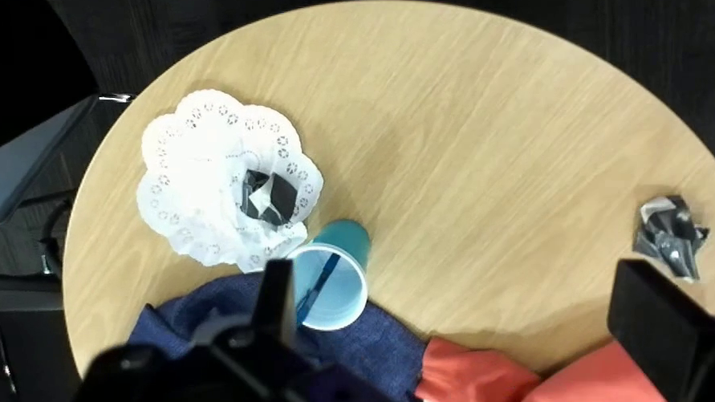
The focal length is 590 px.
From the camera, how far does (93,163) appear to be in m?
0.72

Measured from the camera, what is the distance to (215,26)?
1.42 meters

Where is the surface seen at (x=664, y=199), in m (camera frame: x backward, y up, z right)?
(-0.648, 0.001, 0.331)

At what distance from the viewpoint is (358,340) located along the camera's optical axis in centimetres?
75.8

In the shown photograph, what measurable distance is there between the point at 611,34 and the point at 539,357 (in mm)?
868

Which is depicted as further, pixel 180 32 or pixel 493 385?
pixel 180 32

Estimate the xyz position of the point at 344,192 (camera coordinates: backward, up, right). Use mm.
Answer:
(-701, 9, -16)

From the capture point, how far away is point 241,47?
65.7 centimetres

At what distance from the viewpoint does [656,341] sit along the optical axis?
0.453 ft

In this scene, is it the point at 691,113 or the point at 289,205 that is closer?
the point at 289,205

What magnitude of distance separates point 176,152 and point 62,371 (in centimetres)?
71.3

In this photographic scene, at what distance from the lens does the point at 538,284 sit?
704 mm

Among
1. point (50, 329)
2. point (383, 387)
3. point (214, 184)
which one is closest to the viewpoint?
point (214, 184)

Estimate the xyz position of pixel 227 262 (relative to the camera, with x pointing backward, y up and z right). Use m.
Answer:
(-0.719, -0.076, -0.161)

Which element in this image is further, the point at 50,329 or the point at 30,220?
the point at 30,220

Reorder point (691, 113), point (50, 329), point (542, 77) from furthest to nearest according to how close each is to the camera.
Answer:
point (691, 113) > point (50, 329) > point (542, 77)

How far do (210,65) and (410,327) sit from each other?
402mm

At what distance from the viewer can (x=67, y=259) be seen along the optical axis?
0.77m

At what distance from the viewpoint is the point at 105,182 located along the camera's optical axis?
2.369 feet

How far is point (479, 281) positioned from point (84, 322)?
0.53 meters

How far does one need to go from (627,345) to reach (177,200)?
627 mm

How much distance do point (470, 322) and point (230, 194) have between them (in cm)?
33.4

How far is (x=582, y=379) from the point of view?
26.77 inches
